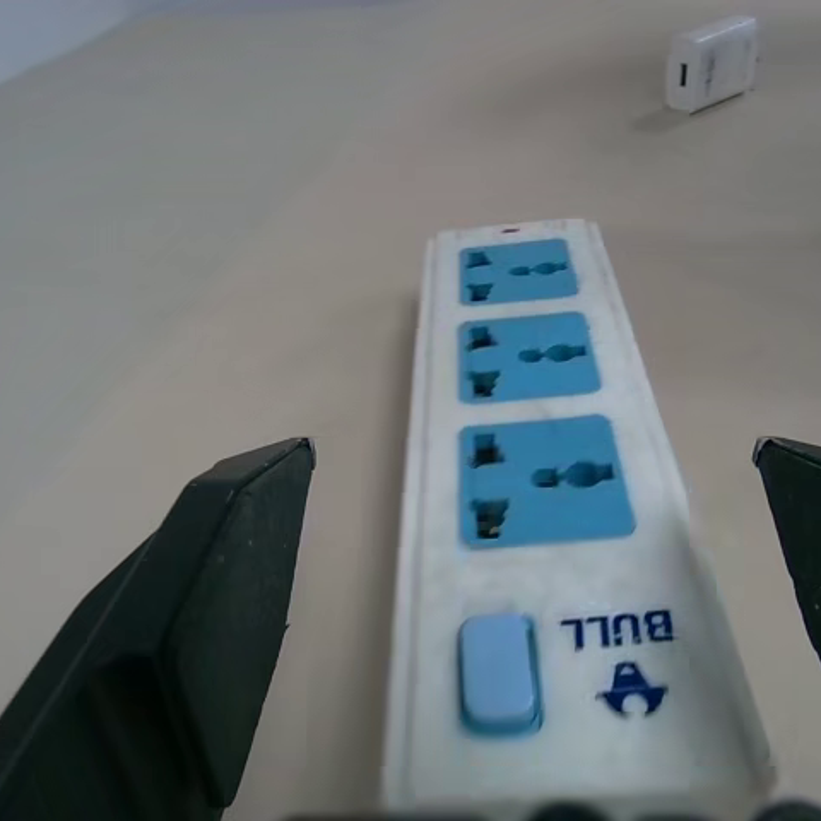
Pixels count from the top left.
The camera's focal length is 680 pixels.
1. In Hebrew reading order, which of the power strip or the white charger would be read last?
The power strip
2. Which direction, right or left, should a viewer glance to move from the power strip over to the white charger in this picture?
Right
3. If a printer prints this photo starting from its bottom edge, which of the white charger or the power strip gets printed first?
The power strip
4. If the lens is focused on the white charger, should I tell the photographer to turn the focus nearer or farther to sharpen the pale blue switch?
Nearer
